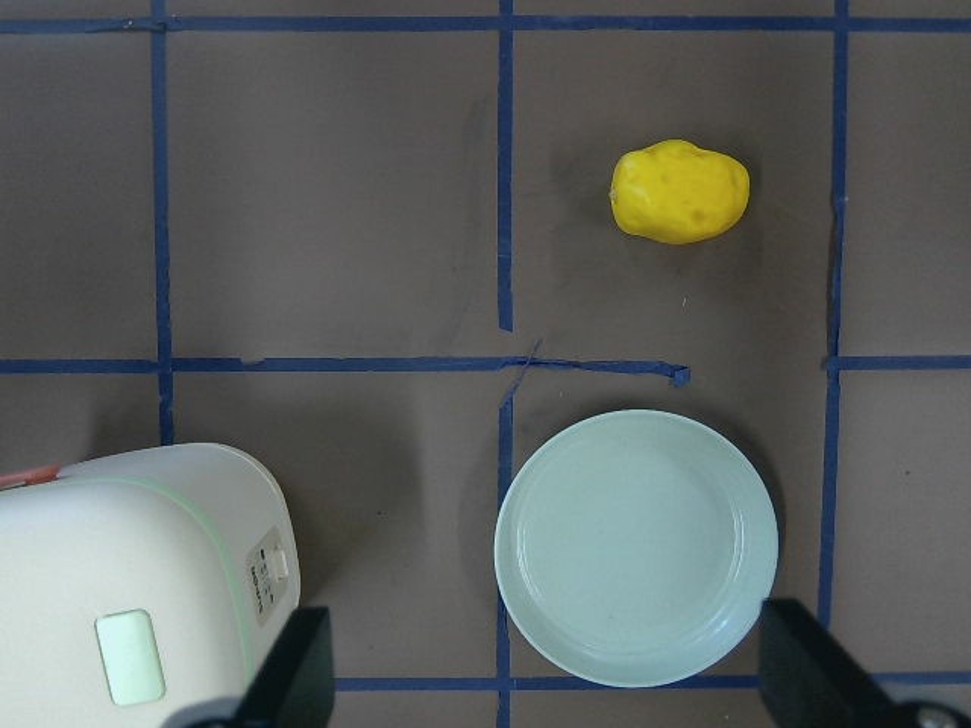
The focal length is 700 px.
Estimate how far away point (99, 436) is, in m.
0.51
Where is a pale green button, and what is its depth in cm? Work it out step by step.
Pixel: (126, 636)
Endpoints: (104, 663), (156, 652)
Span in the image = √((156 - 104)² + (663 - 652)²) = 53 px
Actual span ≈ 2.5 cm
Depth = focal length · actual span / span in the image = 700 · 2.5 / 53 = 33.0 cm
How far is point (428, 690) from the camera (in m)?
0.53
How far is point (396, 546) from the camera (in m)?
0.52
